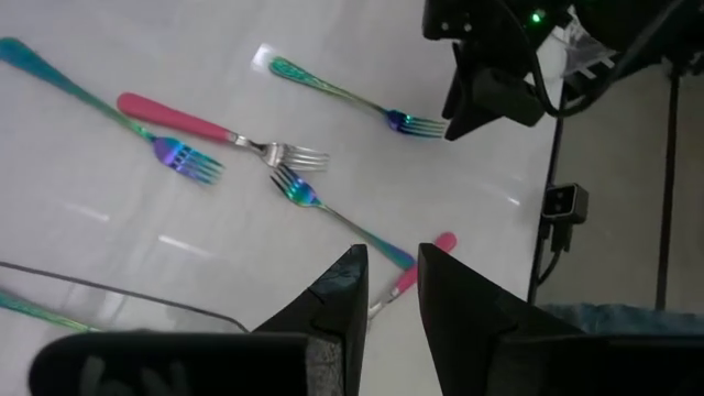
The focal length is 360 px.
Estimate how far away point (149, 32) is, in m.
0.334
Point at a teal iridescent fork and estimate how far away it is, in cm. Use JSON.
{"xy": [292, 185], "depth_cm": 35.0}
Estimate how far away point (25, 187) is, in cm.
27.8
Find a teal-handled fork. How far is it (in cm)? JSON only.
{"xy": [177, 155], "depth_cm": 31.7}
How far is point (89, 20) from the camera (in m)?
0.317
